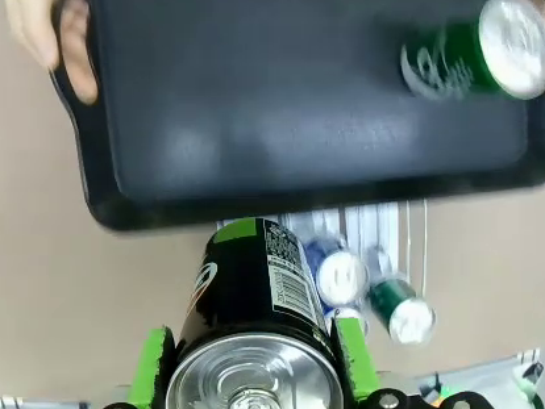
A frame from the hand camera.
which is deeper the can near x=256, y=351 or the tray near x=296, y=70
It would be the tray.
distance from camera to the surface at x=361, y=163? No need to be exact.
Looks like 37 cm.
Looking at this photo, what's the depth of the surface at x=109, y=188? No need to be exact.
It's about 36 cm away.
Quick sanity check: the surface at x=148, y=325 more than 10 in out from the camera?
Yes
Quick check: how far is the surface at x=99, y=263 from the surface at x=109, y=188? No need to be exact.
Around 23 cm.
